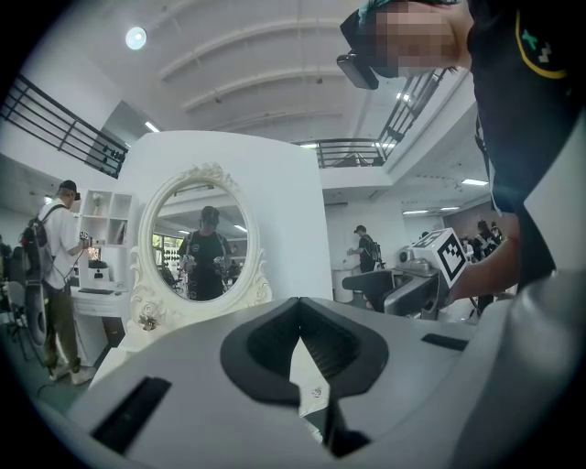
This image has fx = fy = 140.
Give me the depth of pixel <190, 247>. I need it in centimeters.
It's about 56.1 cm away.

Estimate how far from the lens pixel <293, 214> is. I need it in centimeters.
Depth: 103.1 cm.

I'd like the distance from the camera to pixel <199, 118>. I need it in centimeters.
About 321.2 cm.

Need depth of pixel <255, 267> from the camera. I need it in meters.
0.693 m or so.

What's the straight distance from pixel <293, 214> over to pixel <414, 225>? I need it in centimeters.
I'd say 486.6 cm.

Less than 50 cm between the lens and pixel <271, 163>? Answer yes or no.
no

